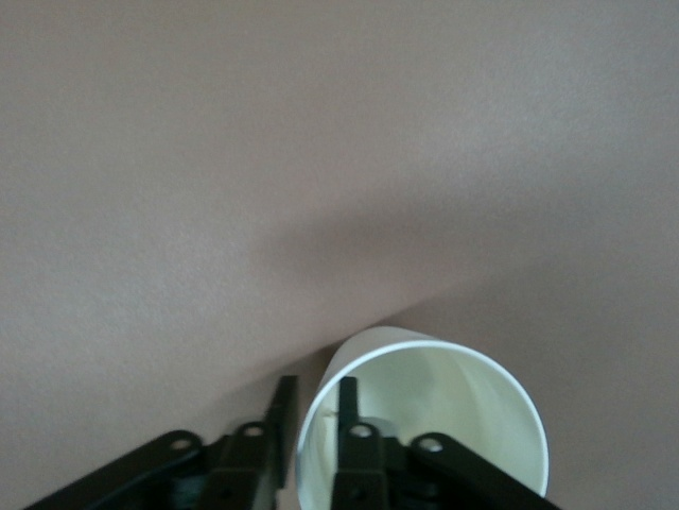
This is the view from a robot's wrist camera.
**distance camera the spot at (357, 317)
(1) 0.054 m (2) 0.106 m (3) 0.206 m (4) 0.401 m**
(3) 0.206 m

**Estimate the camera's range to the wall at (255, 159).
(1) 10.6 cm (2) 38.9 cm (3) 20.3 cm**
(3) 20.3 cm

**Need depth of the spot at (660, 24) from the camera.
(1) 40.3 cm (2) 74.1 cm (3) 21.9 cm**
(3) 21.9 cm

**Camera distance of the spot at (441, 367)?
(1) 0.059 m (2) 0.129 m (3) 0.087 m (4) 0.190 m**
(4) 0.190 m

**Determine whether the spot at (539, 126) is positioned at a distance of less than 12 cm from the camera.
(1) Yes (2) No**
(2) No

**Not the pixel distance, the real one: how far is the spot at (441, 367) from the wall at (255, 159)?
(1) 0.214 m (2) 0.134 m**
(2) 0.134 m

